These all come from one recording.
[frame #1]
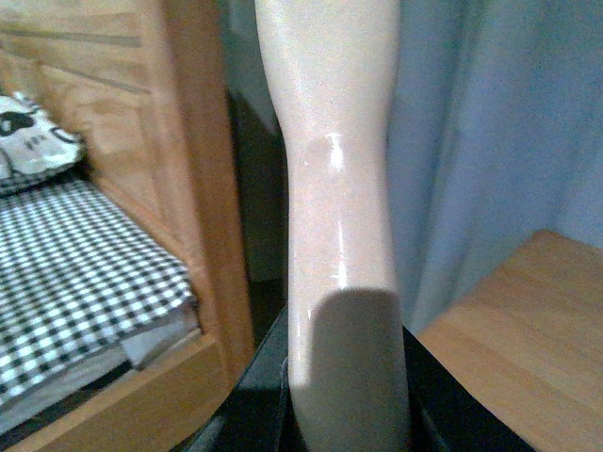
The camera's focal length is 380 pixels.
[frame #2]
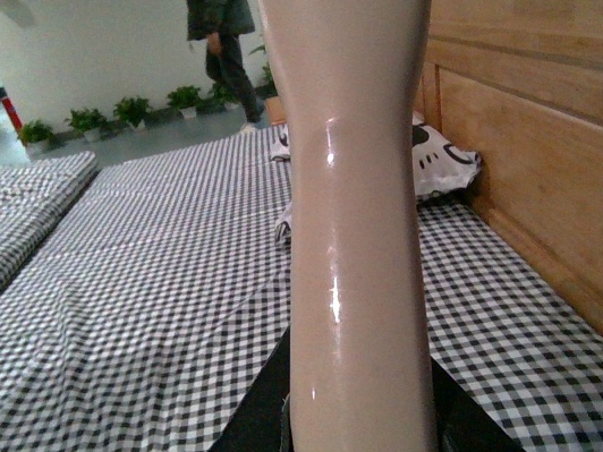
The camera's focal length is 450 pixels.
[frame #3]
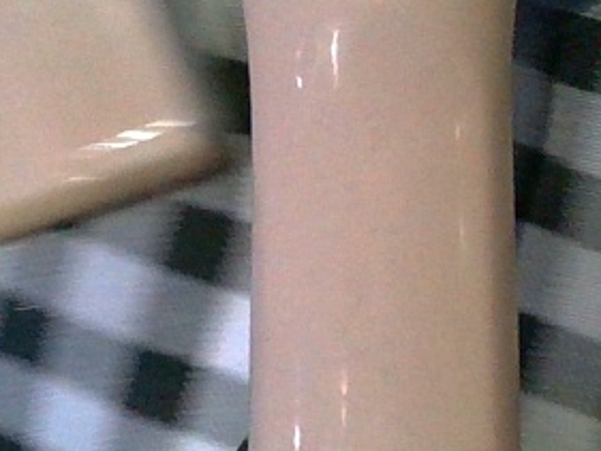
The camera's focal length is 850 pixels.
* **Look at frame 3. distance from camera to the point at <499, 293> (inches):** 3
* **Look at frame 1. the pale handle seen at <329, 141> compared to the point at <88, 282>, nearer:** pale handle seen at <329, 141>
